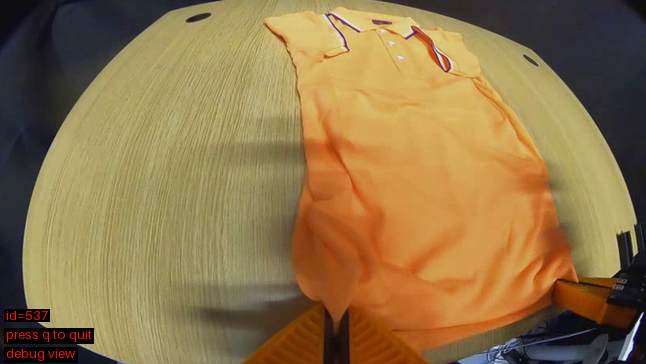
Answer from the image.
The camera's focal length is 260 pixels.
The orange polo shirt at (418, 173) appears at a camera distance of 21.7 centimeters.
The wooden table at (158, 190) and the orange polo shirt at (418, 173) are 24.0 centimeters apart.
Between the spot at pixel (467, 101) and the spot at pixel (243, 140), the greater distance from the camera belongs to the spot at pixel (467, 101).
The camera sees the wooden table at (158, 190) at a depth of 20.3 centimeters.
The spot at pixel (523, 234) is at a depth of 17.9 centimeters.
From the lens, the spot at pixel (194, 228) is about 18.7 centimeters away.
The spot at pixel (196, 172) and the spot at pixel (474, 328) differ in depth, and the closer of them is the spot at pixel (474, 328).
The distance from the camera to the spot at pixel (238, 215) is 19.6 centimeters.
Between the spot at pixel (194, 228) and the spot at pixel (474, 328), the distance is 24.6 centimeters.
